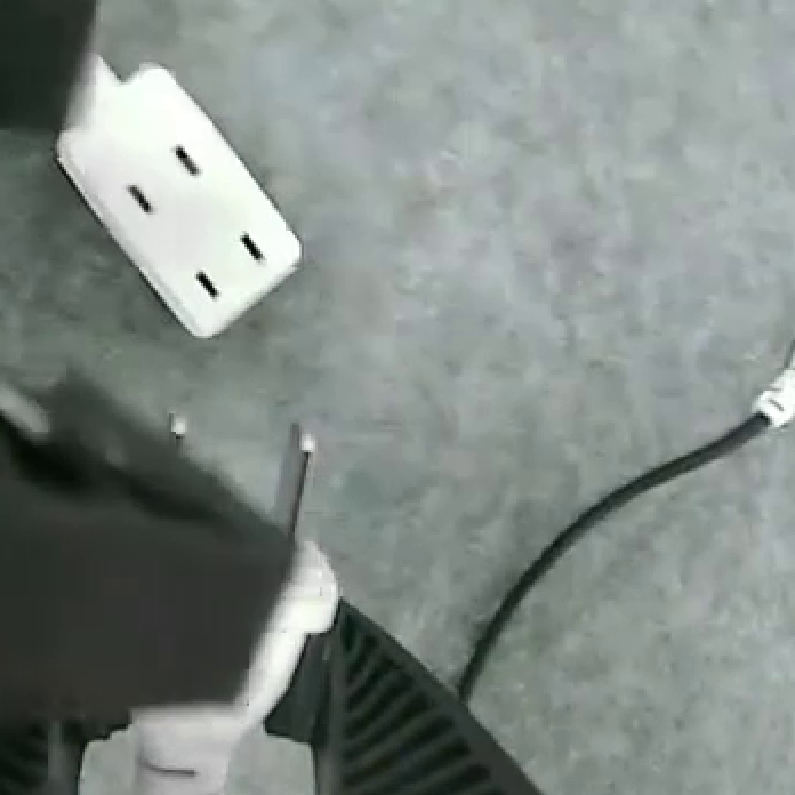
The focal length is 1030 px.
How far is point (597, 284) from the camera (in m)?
0.257
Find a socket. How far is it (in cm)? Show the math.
Location: (181, 199)
Opposite edges: (108, 233), (224, 141)
Size in pixels = sqrt((224 - 108)**2 + (233 - 141)**2) = 148 px
True size ~ 3.0 cm
Distance from the camera = focal length * true size / size in pixels = 1030 * 3.0 / 148 = 20.9 cm
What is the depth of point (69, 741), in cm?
10.2
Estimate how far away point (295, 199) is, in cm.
23.3
